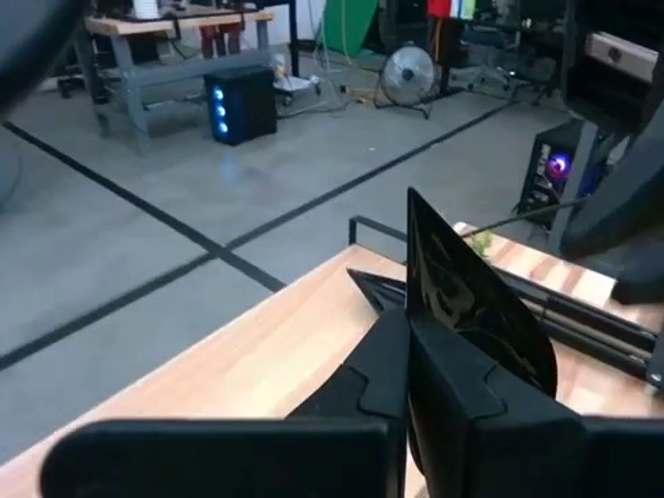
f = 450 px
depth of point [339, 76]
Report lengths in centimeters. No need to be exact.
535
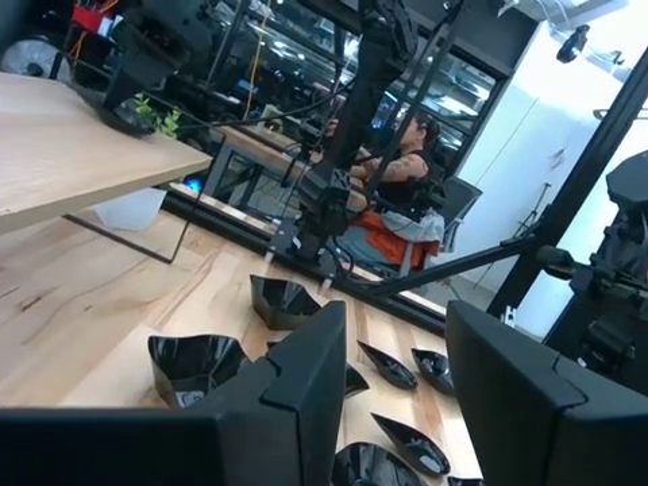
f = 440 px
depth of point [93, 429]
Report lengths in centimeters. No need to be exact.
4
